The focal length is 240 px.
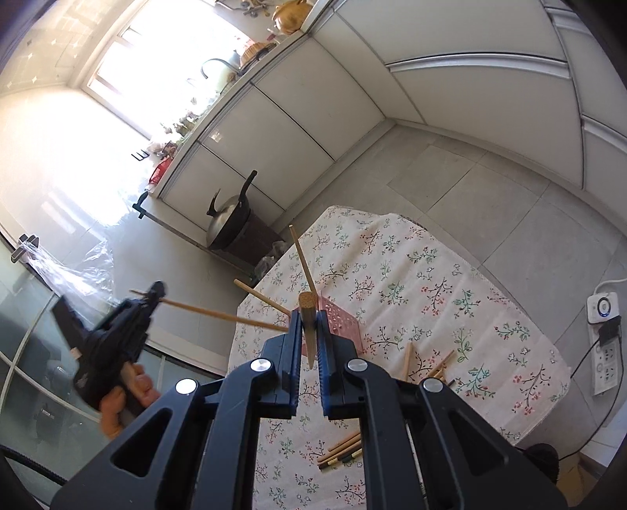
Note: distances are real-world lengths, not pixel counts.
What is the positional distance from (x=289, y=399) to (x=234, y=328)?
1024 millimetres

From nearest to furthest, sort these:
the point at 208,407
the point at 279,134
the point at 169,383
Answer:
the point at 208,407 < the point at 169,383 < the point at 279,134

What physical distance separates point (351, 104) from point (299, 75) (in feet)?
1.054

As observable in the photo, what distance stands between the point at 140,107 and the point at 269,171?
4.428ft

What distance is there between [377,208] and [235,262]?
2.331 feet

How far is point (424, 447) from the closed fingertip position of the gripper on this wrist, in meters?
0.089

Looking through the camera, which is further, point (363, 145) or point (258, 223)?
point (363, 145)

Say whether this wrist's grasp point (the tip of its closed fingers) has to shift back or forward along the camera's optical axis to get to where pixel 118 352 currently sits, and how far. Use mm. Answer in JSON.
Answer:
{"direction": "forward", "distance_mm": 42}

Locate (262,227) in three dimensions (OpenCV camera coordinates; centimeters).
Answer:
(-23.4, -15.8, 118.7)

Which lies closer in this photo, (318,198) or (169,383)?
(169,383)

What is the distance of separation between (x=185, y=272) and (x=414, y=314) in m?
0.974

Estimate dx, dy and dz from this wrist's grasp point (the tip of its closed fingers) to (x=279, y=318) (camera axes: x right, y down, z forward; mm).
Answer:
(-72, 103, 430)

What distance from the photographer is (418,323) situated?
320 mm

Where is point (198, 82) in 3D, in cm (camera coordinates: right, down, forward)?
(-81.6, -130.0, 128.5)

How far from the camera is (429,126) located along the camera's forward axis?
2.815 feet

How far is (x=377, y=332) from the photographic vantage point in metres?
0.365

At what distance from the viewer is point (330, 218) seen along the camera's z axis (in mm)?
632

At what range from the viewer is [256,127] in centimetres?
107.4

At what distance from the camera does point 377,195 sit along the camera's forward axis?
1.006 m

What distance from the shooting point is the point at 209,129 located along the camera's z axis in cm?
102.4

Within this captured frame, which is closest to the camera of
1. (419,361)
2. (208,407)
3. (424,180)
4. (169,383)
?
(208,407)

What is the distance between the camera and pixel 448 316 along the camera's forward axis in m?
0.291

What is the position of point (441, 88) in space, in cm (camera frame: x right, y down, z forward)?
(42.3, -55.1, 54.5)

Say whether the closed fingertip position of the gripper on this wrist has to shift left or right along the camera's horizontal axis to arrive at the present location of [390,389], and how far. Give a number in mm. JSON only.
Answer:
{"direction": "right", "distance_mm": 24}

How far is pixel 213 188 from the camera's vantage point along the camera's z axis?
3.957 feet

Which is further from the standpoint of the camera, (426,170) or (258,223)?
(258,223)

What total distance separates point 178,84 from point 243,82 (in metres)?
0.870
